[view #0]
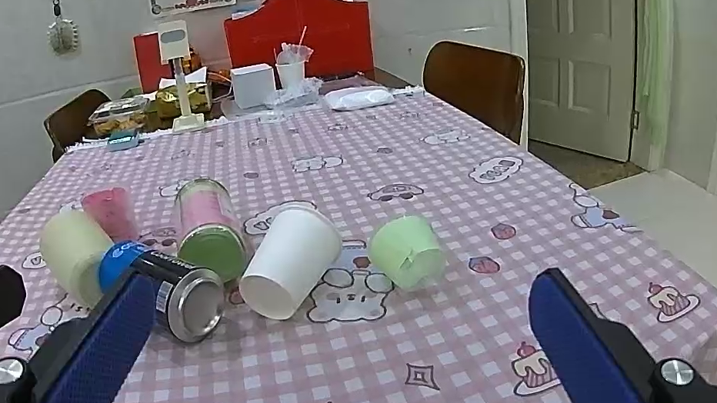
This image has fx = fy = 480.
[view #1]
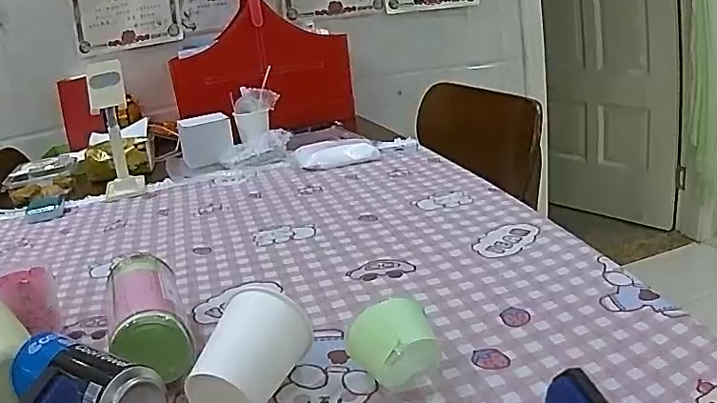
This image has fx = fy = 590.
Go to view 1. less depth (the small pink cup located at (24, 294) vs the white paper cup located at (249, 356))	The white paper cup.
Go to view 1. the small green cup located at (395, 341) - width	6.4 cm.
